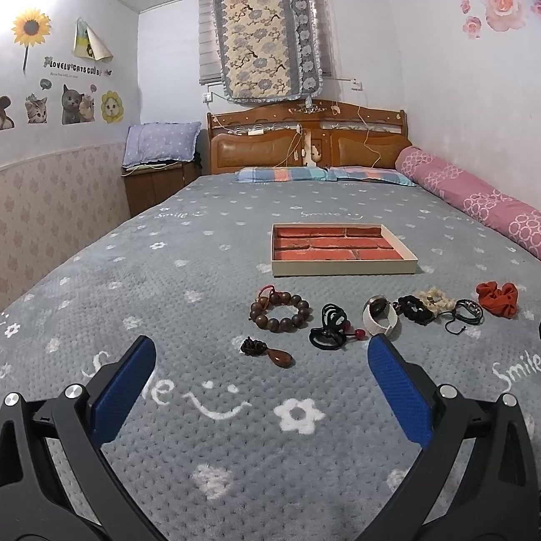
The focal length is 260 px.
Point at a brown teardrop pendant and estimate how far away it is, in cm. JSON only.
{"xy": [281, 358], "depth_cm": 32.5}
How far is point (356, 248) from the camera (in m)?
0.636
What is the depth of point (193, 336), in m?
0.372
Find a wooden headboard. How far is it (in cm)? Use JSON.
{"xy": [328, 134], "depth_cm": 193.4}
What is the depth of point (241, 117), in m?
2.001
